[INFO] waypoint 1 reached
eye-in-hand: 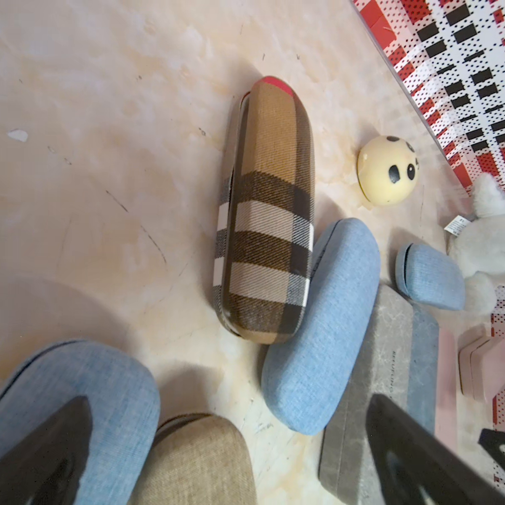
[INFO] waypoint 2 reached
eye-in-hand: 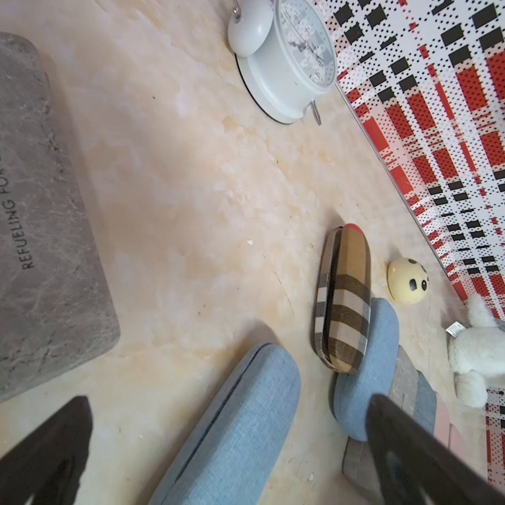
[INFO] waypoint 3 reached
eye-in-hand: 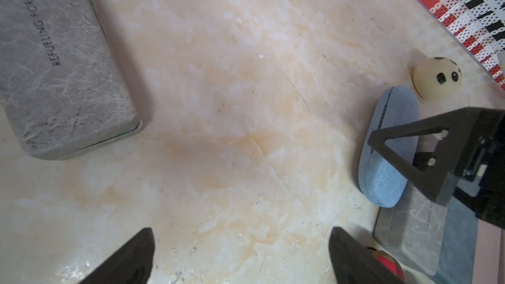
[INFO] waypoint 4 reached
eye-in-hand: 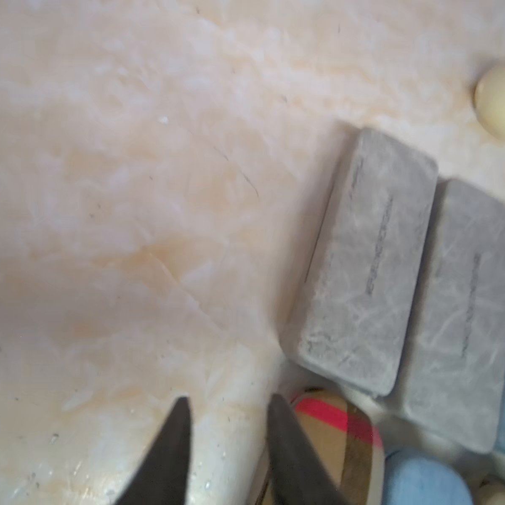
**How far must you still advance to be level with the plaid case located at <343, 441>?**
0.026 m

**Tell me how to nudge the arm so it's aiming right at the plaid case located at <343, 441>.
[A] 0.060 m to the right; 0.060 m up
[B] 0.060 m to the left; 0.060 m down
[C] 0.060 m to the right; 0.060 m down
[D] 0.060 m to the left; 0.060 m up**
C

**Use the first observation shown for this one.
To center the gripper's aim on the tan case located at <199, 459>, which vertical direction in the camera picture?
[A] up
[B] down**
B

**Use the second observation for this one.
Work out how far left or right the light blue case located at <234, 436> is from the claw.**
0.005 m to the right

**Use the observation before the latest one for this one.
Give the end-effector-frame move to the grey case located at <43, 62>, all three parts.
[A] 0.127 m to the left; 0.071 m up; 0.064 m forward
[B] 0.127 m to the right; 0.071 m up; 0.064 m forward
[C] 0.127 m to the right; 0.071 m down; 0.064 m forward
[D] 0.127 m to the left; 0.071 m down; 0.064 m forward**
A

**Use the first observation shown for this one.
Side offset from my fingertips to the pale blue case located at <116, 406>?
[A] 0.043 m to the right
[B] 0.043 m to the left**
B

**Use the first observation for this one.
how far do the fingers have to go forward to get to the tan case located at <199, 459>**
0.011 m

